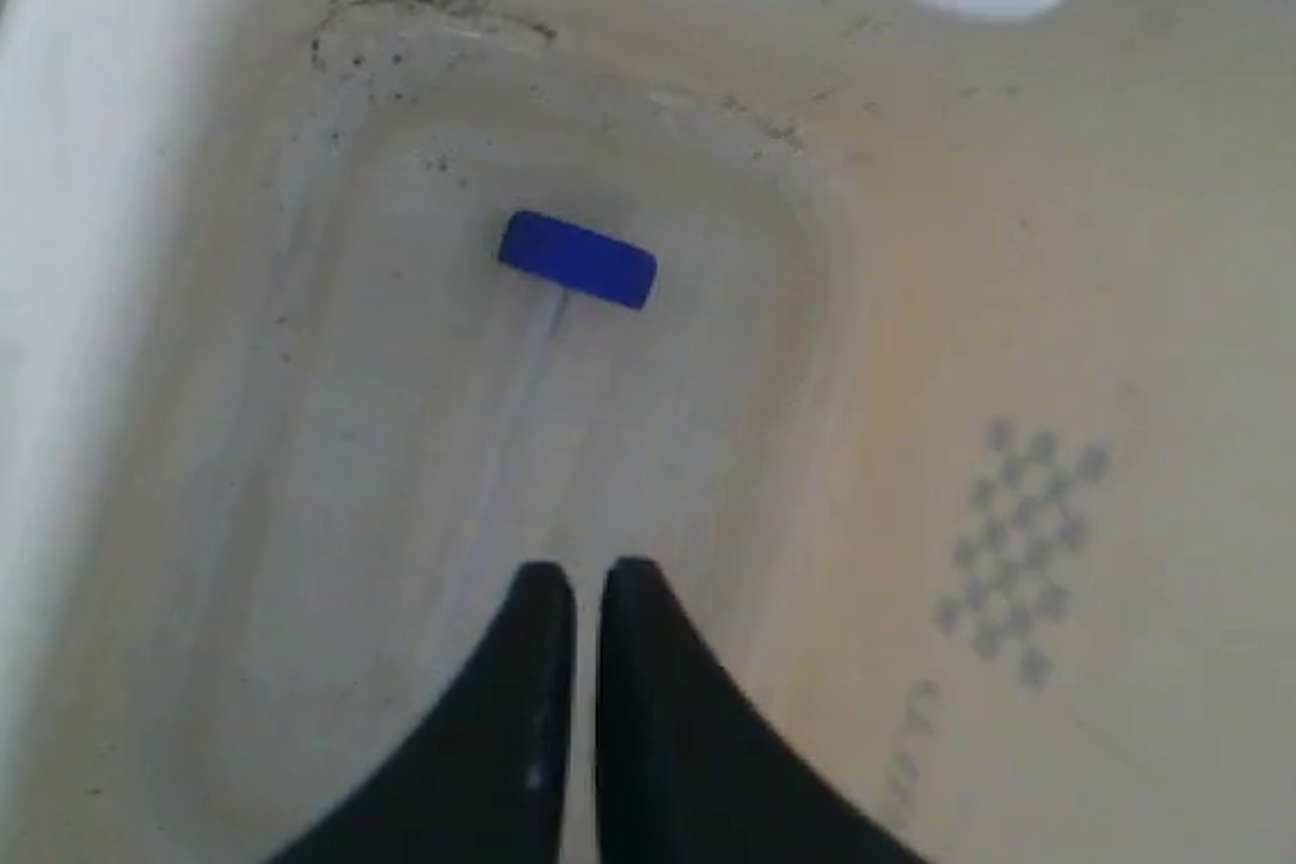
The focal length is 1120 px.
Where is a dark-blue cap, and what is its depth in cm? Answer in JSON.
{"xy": [578, 260], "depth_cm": 25.1}
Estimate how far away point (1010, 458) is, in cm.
20.9
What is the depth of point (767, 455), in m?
0.267
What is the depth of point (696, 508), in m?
0.266
